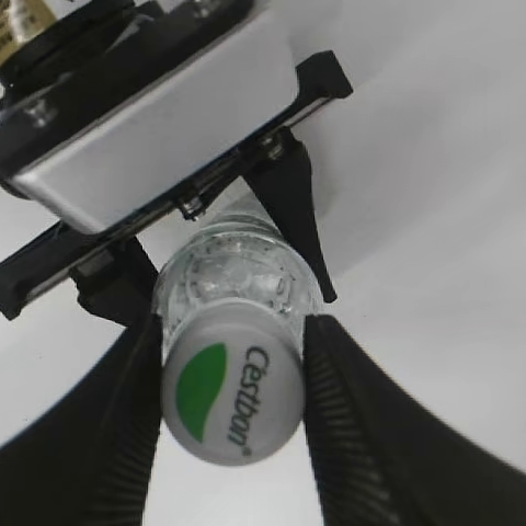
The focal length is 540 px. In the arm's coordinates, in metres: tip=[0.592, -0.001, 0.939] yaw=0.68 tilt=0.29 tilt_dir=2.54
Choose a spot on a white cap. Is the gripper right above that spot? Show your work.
White cap: pixel (233, 391)
Spot straight below the gripper: (235, 355)
Offset right in the image ≈ 0.001 m
Offset up in the image ≈ -0.001 m
Image right, in the arm's axes = (cos(yaw), sin(yaw)) = (cos(0.68), sin(0.68)) = (0.778, 0.629)
Image up, in the arm's axes = (-sin(yaw), cos(yaw)) = (-0.629, 0.778)
Move = offset right × image right + offset up × image up = 0.001 × (0.778, 0.629) + (-0.001) × (-0.629, 0.778) = (0.001, 0.000) m
Goal = tip + move = (0.592, -0.001) + (0.001, 0.000) = (0.593, -0.001) m
Distance to move = √(0.001² + 0.000²) = 0.001 m
Lined up (within 0.02 m)? 0.001 < 0.02, so yes
